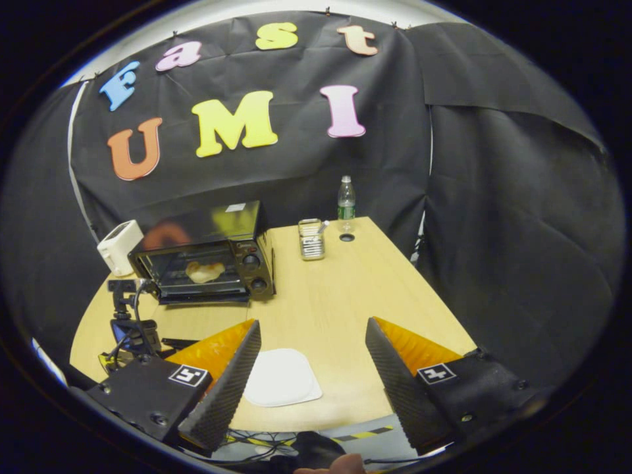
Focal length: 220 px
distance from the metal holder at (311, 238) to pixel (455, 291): 83.0 centimeters
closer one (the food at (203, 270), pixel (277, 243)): the food at (203, 270)
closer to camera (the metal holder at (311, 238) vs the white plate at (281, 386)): the white plate
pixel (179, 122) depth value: 58.8 centimeters
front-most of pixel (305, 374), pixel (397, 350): pixel (397, 350)
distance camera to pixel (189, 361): 7.5 centimeters
